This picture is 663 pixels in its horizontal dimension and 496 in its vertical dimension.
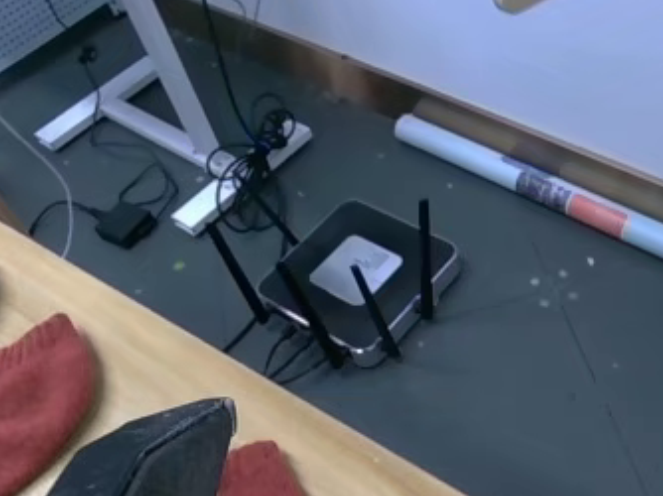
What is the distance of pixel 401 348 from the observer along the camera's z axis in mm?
1059

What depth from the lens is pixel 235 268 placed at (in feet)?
3.503

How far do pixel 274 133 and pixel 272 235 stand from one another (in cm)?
23.1

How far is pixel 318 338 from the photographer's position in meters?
1.008

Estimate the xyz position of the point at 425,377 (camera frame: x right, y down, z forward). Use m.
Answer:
(0.125, 0.174, 1.017)

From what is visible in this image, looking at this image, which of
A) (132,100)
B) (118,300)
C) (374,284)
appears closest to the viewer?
(118,300)

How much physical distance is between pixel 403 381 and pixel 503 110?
19.96 inches

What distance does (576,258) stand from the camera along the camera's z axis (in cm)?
109.9

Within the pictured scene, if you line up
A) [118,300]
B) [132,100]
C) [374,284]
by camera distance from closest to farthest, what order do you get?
[118,300] < [374,284] < [132,100]

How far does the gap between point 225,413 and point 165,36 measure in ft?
4.295

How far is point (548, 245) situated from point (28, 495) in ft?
3.075

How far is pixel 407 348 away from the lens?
3.465 ft

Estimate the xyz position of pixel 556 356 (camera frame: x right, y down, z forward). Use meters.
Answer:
(0.300, 0.144, 1.002)

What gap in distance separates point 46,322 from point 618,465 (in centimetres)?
74.9

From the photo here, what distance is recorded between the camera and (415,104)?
1391mm

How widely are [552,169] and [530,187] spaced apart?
5.9cm

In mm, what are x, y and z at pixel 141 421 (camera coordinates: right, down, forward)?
(-21, 20, 90)

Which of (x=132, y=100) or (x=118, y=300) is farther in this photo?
(x=132, y=100)

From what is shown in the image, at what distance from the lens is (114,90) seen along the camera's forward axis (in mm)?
1696

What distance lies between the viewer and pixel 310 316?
0.981 meters

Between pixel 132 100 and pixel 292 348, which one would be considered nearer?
pixel 292 348

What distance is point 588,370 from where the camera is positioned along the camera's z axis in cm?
97.9
